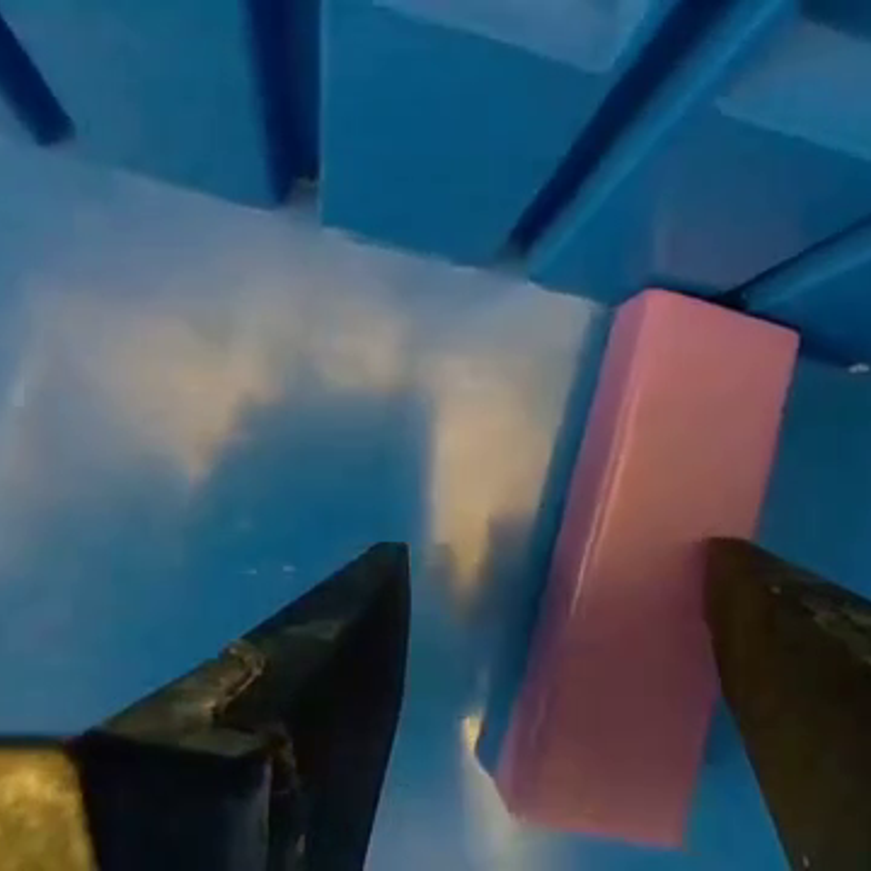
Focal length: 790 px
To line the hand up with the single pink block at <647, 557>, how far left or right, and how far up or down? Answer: 1.0 cm right, 0.5 cm up.
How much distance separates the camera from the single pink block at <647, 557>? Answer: 10.5 cm.
